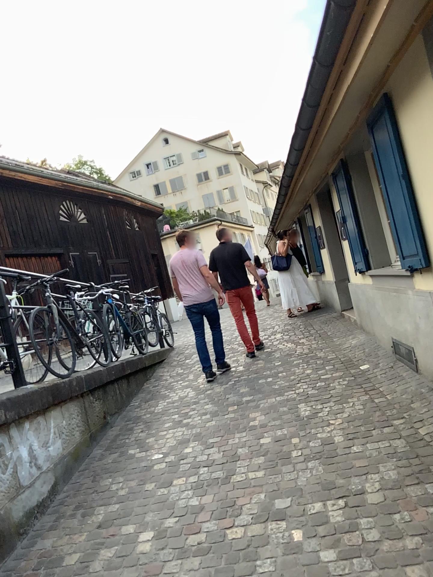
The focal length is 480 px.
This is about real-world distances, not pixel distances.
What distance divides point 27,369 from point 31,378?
13 centimetres

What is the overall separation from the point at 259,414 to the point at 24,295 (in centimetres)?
229

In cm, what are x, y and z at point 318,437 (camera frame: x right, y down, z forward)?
(73, 109, 348)

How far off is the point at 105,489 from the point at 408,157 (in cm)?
312

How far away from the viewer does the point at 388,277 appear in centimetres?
435

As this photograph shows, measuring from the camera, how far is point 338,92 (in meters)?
3.51

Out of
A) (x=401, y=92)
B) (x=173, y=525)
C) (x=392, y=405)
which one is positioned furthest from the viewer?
(x=392, y=405)

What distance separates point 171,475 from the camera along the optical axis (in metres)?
3.43

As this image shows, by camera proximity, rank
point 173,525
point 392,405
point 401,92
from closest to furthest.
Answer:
1. point 173,525
2. point 401,92
3. point 392,405

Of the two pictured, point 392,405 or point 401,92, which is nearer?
point 401,92

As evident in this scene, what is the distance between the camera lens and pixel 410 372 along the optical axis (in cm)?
440

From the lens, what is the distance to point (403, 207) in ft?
11.5

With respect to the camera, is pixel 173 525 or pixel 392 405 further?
pixel 392 405

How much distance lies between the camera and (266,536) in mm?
2498

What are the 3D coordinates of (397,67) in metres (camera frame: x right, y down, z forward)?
(1.11, -1.35, 2.97)

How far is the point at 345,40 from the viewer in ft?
9.47

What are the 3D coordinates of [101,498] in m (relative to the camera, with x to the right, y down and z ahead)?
(-0.80, 1.46, 3.33)

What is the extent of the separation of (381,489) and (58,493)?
2.28 meters

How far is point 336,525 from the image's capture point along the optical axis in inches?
96.0

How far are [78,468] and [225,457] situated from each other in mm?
1264

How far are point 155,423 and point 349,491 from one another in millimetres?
2327

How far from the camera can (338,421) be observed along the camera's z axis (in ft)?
12.0

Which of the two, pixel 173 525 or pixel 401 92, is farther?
pixel 401 92
